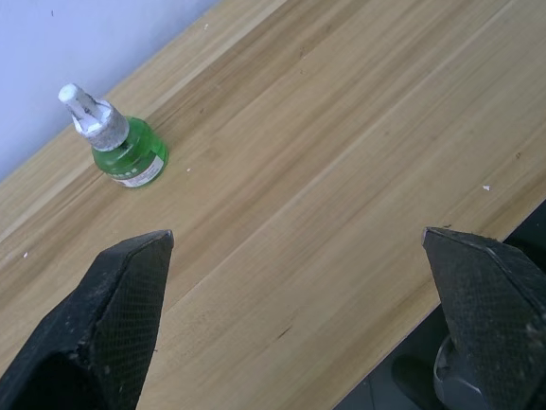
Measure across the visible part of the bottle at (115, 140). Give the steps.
Actual span ≈ 8.6 cm
Edge pixels: (59, 98), (159, 173)
Span in pixels = √((159 − 59)² + (173 − 98)²) = 125 px
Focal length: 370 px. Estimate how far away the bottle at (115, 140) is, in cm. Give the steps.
Depth = focal length × actual span / span in pixels = 370 × 8.6 / 125 = 25.5 cm
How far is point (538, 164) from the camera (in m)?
0.221
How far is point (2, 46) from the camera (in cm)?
27.5
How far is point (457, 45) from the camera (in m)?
0.268
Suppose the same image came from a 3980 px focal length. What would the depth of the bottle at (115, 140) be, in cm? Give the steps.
Depth = focal length × actual span / span in pixels = 3980 × 8.6 / 125 = 273.8 cm
